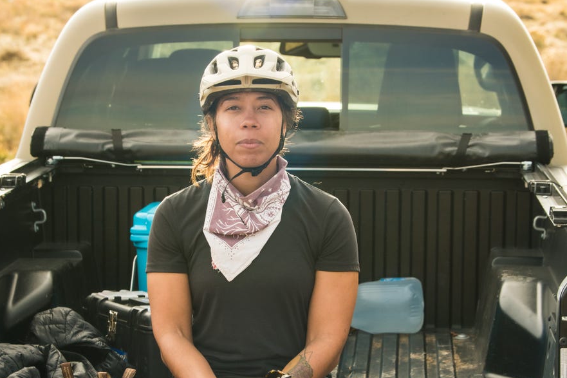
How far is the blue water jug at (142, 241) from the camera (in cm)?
456.6
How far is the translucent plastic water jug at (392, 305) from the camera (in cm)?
456.6
